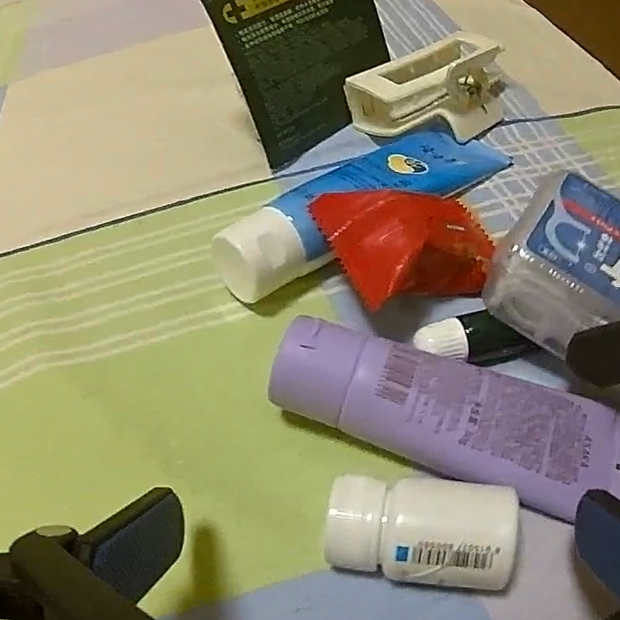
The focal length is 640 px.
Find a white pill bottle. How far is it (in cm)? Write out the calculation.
Pixel: (416, 531)
Opposite edges: (325, 520), (518, 540)
Span in the image = sqrt((518 - 325)**2 + (540 - 520)**2) = 194 px
Real span ~ 4.7 cm
Distance from the camera = focal length * real span / span in the image = 640 * 4.7 / 194 = 15.5 cm
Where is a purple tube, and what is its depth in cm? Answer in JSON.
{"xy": [472, 423], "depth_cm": 17.3}
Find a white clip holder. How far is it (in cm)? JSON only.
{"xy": [453, 81], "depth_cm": 26.8}
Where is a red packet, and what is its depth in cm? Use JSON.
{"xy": [396, 243], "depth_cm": 19.9}
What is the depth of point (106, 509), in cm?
17.3
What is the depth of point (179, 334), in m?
0.215
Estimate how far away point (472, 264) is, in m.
0.214
